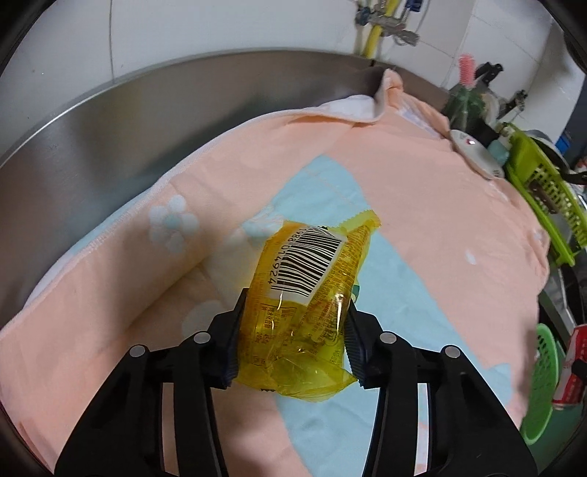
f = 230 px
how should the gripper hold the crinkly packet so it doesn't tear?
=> gently, with a light squeeze
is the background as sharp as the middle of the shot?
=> no, the things toward the right edge look softer and blurrier than the middle.
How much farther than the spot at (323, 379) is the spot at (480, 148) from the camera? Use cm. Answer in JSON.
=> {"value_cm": 35.8}
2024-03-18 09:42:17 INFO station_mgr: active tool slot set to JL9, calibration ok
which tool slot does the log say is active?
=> the active tool slot is JL9.
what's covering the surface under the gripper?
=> a peach and light blue cloth
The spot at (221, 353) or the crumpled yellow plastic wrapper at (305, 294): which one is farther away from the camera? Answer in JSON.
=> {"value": "crumpled yellow plastic wrapper at (305, 294)"}
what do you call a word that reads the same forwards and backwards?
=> it's called a palindrome.
